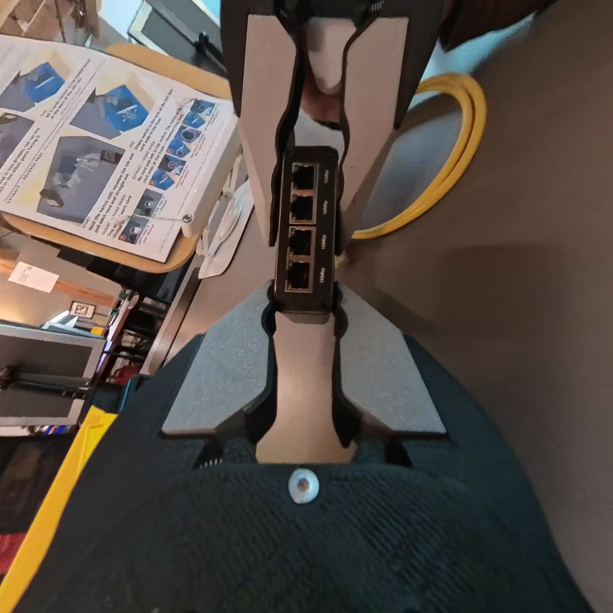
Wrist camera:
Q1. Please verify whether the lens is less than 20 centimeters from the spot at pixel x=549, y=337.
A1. Yes.

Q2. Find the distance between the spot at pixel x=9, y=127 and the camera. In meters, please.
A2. Approximately 0.347 meters.

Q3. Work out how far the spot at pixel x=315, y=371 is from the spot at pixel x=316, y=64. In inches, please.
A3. Approximately 7.4 inches.

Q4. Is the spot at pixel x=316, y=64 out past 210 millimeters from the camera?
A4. No.

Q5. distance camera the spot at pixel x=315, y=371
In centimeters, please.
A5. Approximately 19.2 centimeters.

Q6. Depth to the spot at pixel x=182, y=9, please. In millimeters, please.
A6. Approximately 746 millimeters.

